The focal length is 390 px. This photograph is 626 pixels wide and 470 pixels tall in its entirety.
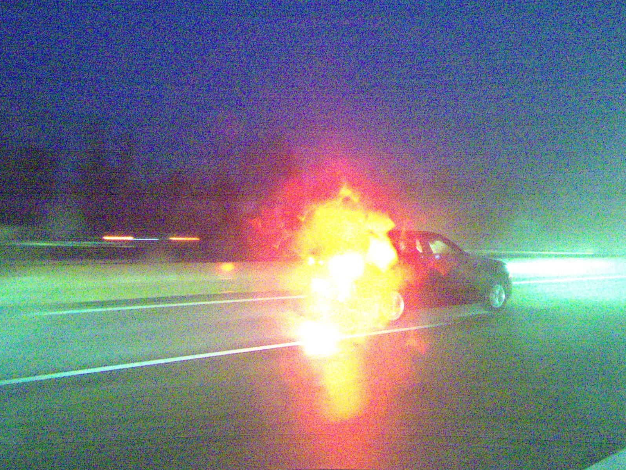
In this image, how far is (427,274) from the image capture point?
7.29 m

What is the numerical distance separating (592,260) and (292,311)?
19.2 m

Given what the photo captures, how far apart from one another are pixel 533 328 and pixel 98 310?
327 inches

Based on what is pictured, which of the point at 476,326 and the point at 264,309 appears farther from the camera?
the point at 476,326

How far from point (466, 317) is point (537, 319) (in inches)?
52.0

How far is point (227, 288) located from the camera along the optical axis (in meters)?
5.43

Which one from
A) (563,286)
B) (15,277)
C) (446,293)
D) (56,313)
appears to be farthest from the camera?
(563,286)

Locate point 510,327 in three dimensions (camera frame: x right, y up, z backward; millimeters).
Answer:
(3336, -1499, -6297)

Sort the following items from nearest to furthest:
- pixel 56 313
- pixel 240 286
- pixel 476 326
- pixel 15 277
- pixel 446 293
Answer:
pixel 240 286, pixel 476 326, pixel 446 293, pixel 56 313, pixel 15 277

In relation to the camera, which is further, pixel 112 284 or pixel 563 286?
pixel 563 286

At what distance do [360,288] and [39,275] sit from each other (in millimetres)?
6962

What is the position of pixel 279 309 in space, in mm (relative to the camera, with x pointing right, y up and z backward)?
(-498, -1067, -5764)

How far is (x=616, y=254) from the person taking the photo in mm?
19664

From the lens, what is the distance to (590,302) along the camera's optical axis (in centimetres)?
901

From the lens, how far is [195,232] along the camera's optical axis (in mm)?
41179

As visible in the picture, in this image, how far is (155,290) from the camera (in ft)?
31.1

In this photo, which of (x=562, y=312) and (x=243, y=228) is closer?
(x=243, y=228)

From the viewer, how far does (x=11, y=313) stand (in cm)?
767

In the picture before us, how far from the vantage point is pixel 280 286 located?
5818 millimetres

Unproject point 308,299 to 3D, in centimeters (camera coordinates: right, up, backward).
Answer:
(-7, -94, -586)

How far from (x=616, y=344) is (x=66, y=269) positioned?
10407 millimetres

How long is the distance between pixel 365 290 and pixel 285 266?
1.56 m

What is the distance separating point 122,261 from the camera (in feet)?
37.6
